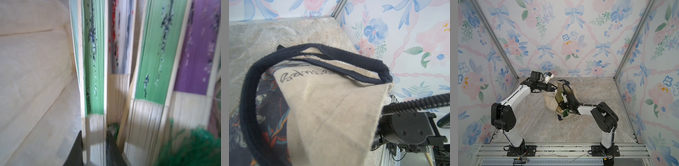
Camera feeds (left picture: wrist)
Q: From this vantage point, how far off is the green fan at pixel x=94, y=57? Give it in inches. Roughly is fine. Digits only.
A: 3
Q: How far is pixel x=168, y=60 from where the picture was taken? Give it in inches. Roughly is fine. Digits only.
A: 3
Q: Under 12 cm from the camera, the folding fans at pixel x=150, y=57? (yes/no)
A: yes
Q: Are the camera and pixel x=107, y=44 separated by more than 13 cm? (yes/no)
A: no
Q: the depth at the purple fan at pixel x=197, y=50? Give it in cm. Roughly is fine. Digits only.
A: 7
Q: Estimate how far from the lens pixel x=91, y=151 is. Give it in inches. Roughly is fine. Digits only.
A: 3
